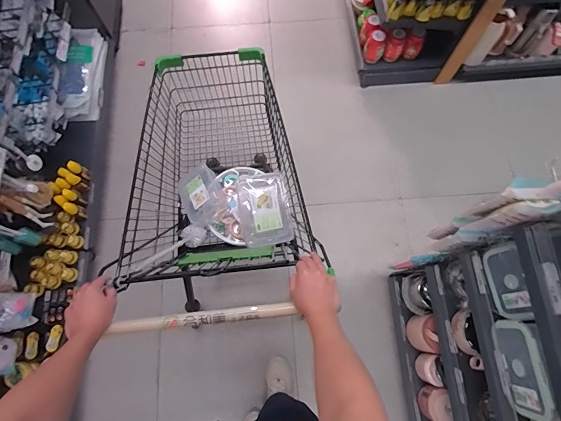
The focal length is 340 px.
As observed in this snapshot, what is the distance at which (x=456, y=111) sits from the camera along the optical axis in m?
1.854

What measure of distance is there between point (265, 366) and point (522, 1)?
2.022 meters

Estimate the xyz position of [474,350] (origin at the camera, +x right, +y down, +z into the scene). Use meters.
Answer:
(0.625, 0.452, 1.094)

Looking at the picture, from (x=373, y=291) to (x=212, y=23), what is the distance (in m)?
1.909

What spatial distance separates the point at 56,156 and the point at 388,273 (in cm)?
167.5

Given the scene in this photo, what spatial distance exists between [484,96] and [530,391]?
1573 mm

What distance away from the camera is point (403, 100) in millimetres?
1972

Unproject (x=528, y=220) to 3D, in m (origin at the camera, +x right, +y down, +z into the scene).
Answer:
(0.530, 0.021, 0.724)

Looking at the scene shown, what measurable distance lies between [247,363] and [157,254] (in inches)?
29.53

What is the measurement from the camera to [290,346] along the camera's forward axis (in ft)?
4.926

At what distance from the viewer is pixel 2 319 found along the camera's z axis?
3.855 ft

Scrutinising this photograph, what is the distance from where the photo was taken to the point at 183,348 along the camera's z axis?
5.011 ft

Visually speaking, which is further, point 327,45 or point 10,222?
point 327,45

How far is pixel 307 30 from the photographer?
2191mm

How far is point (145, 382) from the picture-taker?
1.499 meters

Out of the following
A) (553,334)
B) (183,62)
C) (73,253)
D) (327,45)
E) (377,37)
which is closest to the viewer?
(553,334)

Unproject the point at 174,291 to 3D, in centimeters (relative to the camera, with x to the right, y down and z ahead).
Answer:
(-52.0, 39.8, 167.3)

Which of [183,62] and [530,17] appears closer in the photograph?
[183,62]

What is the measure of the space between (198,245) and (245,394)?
2.327 feet

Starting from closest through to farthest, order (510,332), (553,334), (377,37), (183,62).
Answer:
(553,334), (510,332), (183,62), (377,37)

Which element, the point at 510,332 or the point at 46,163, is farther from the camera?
the point at 46,163

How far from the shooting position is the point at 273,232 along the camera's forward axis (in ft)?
3.793

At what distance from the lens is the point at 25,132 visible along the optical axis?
149.8 cm
